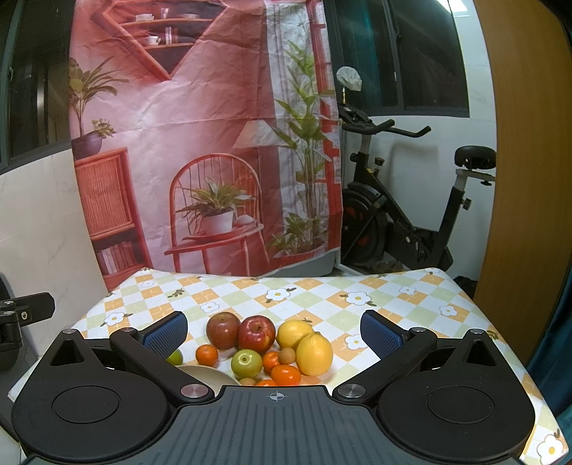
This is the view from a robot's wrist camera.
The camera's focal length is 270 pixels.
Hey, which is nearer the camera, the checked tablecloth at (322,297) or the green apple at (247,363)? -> the green apple
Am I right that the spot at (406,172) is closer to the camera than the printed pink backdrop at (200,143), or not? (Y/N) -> N
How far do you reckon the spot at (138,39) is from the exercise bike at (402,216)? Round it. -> roughly 138 cm
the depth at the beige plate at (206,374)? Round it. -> roughly 35 cm
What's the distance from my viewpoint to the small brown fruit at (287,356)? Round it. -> roughly 35 cm
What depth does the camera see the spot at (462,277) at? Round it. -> roughly 119 cm
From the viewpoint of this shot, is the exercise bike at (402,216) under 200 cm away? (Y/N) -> Y
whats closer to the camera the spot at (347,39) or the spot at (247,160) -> the spot at (247,160)
